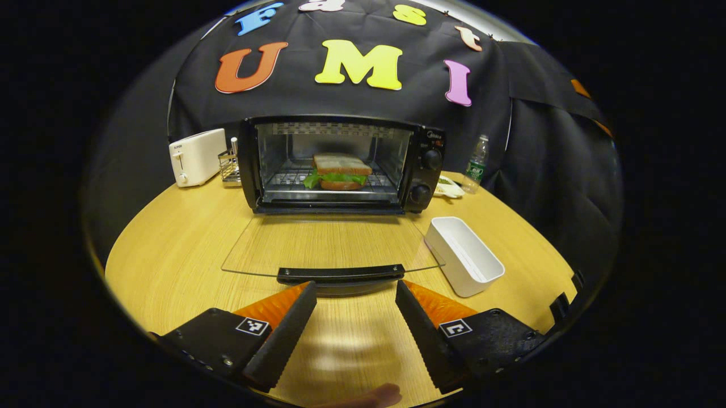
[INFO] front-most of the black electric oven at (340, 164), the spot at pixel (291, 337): The spot at pixel (291, 337).
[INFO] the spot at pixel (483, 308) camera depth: 15.6 centimeters.
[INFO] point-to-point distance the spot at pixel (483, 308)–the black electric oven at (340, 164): 32.9 centimeters.
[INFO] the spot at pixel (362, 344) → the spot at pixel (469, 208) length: 41.1 centimeters.
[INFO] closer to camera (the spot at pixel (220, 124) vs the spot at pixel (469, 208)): The spot at pixel (469, 208).
